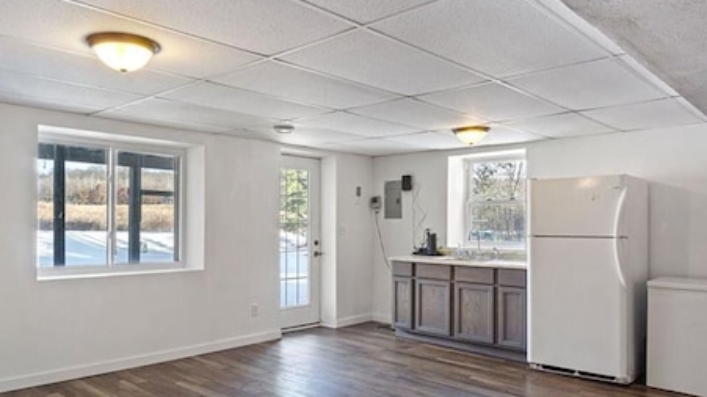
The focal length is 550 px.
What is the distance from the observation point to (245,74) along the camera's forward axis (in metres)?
3.20

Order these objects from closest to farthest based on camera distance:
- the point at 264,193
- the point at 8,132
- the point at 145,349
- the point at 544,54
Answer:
the point at 544,54 < the point at 8,132 < the point at 145,349 < the point at 264,193

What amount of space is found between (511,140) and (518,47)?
308cm

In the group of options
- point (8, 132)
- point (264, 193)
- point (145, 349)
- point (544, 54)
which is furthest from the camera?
point (264, 193)

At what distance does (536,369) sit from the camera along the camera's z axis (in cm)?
493

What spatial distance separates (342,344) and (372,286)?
158cm

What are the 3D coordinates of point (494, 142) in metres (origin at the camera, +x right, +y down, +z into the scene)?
(1.45, -0.58, 5.87)

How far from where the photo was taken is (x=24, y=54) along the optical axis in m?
2.79

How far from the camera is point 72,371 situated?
4259mm

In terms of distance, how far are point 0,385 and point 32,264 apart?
921 millimetres

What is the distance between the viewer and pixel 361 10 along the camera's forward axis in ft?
7.46

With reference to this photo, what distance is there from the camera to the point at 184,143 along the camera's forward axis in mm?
5149

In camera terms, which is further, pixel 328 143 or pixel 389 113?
pixel 328 143

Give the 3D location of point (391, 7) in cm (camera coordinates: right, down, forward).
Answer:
(14, -76, 224)

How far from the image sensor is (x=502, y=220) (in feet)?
20.5

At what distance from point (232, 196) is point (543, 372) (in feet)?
10.9

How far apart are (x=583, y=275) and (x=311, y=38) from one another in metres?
3.27

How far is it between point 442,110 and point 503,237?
2459mm

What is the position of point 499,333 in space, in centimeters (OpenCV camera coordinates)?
(139, 130, 535)

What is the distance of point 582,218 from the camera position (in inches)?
187

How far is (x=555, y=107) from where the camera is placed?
417 cm

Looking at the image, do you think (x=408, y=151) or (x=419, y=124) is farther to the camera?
(x=408, y=151)
